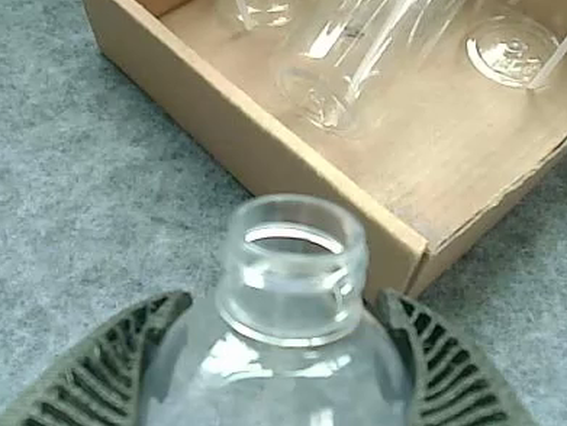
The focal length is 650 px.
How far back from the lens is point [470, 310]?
Roughly 20 cm.
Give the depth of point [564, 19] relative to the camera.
Point [564, 19] sits about 25 cm away.
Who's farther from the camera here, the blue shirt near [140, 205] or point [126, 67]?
The camera can't see the blue shirt from here.
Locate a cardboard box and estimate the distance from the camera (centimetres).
[226, 109], 19 cm
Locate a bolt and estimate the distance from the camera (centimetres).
I'd need a view that shows the bolt, and this one doesn't.
